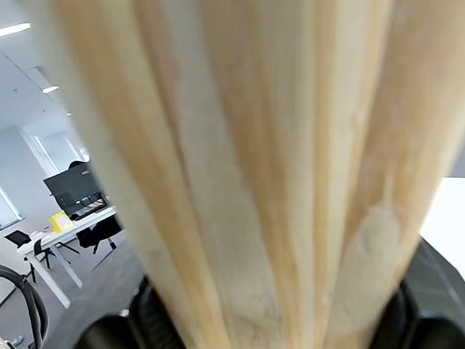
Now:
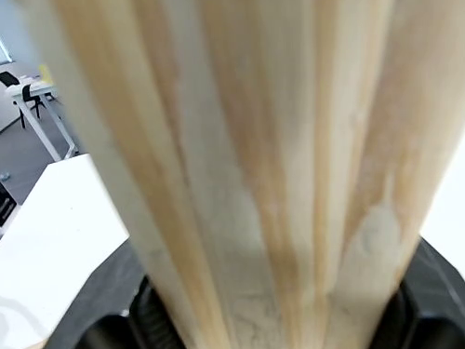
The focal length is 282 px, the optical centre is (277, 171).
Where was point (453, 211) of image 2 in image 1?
hidden
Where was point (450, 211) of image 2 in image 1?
hidden
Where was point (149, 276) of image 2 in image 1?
on the gripper
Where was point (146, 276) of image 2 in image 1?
on the gripper
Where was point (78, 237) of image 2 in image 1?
out of view
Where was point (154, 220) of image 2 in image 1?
on the gripper
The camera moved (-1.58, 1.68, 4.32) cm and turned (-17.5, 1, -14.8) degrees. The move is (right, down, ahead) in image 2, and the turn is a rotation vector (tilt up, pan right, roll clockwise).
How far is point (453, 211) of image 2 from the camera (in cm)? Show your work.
Same point in image 1: hidden, so can't triangulate
Depth by eye ≈ 28.6 cm
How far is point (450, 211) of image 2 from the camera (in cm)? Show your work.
Same point in image 1: hidden, so can't triangulate
Depth by eye ≈ 28.7 cm
